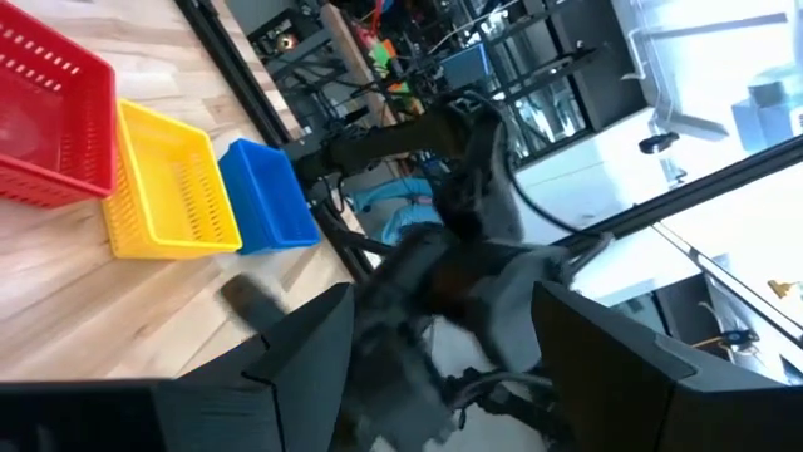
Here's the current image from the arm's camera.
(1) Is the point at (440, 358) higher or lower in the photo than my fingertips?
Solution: lower
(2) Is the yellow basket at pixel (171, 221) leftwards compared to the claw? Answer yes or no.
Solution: yes
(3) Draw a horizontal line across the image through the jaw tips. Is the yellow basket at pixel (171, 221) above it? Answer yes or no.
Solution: yes
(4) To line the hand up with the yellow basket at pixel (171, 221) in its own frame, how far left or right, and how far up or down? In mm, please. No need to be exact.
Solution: left by 276 millimeters; down by 91 millimeters
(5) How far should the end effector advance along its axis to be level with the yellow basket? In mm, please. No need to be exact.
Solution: 334 millimeters
